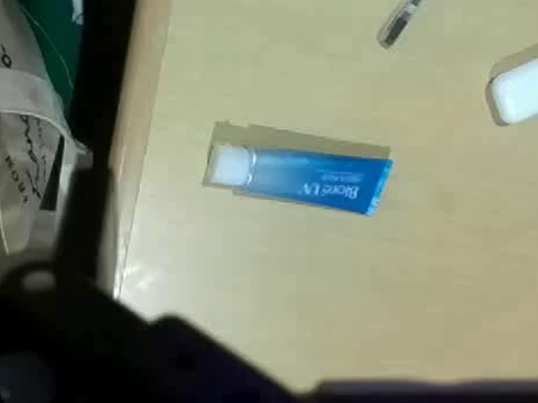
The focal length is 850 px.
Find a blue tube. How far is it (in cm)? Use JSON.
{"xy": [321, 179], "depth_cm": 68.1}
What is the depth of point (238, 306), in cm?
73.3
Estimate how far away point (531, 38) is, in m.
0.684
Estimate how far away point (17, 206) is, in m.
0.646
